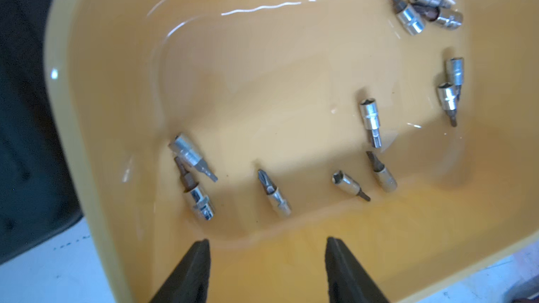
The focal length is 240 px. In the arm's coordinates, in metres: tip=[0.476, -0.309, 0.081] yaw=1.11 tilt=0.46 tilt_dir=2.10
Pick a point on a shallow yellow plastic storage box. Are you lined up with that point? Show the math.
Shallow yellow plastic storage box: pixel (226, 30)
Where the gripper would land: (245, 198)
Gap right in the picture: about -0.010 m
Gap up in the picture: about 0.092 m
Picture right, in the arm's axes = (cos(yaw), sin(yaw)) = (cos(1.11), sin(1.11)) = (0.445, 0.896)
Picture up, in the arm's axes = (-sin(yaw), cos(yaw)) = (-0.896, 0.445)
Move = gap right * picture right + gap up * picture up = -0.010 * (0.445, 0.896) + 0.092 * (-0.896, 0.445) = (-0.087, 0.032) m
New position = tip + move = (0.476, -0.309) + (-0.087, 0.032) = (0.389, -0.277) m
Distance to move = sqrt((-0.087)^2 + 0.032^2) = 0.093 m
Lined up (within 0.02 m)? 0.093 >= 0.02, so no
